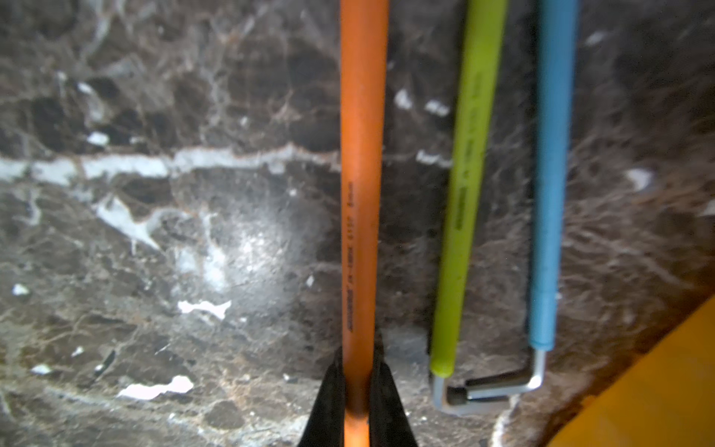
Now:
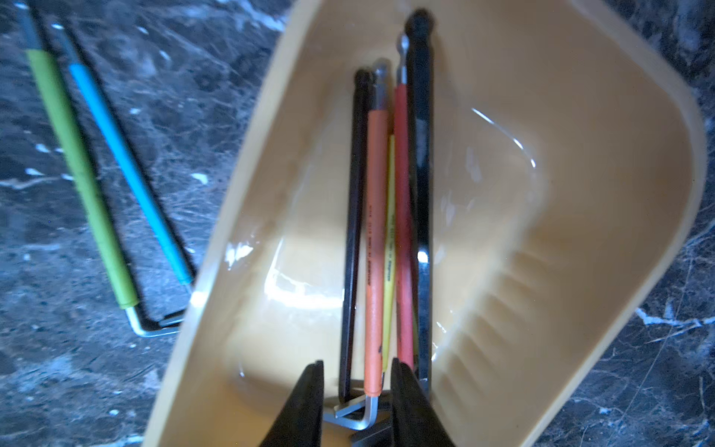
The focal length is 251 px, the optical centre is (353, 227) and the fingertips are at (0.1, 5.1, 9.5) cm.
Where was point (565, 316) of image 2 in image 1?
out of view
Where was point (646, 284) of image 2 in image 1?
out of view
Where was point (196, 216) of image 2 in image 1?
[595, 243]
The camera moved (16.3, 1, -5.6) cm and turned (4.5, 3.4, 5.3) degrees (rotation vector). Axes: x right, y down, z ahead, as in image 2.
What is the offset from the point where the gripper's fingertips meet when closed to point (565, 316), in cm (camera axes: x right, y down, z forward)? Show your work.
Match in image 1: out of view, so can't triangulate
Depth by eye ~ 12.4 cm
Right of the camera ~ 10.5 cm
Down from the camera ~ 4.1 cm
Offset = (right, down, depth) - fingertips = (10.5, 4.1, 12.4) - (0.1, 5.1, 9.5) = (10.4, -1.0, 2.9) cm
Between the fingers? no
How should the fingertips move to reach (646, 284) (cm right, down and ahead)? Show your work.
Match in image 1: out of view, so can't triangulate
Depth by eye ~ 10.0 cm
Right of the camera ~ 11.7 cm
Down from the camera ~ 2.1 cm
Offset = (right, down, depth) - fingertips = (11.7, 2.1, 10.0) - (0.1, 5.1, 9.5) = (11.6, -3.0, 0.5) cm
Between the fingers? no
